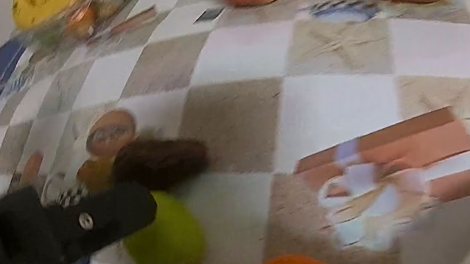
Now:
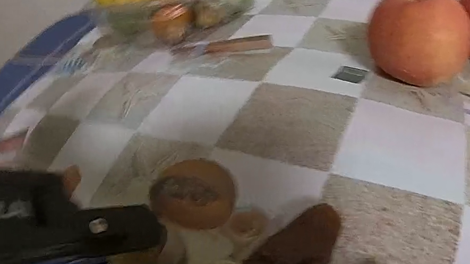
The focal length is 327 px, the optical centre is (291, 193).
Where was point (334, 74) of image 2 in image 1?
[198, 18]
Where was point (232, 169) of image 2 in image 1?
[131, 109]
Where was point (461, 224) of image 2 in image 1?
[282, 90]
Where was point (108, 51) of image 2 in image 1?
[41, 62]
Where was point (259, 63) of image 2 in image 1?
[146, 30]
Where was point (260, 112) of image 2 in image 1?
[146, 65]
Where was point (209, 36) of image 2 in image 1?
[112, 23]
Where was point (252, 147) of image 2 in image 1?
[142, 90]
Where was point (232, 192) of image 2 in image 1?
[133, 123]
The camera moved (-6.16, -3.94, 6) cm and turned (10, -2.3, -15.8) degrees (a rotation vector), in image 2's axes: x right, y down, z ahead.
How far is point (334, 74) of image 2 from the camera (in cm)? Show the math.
Same point in image 1: (198, 18)
Lens distortion: too large to triangulate
Depth ~ 20.9 cm
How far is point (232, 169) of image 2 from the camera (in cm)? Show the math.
Same point in image 1: (131, 109)
Lens distortion: too large to triangulate
Depth ~ 16.7 cm
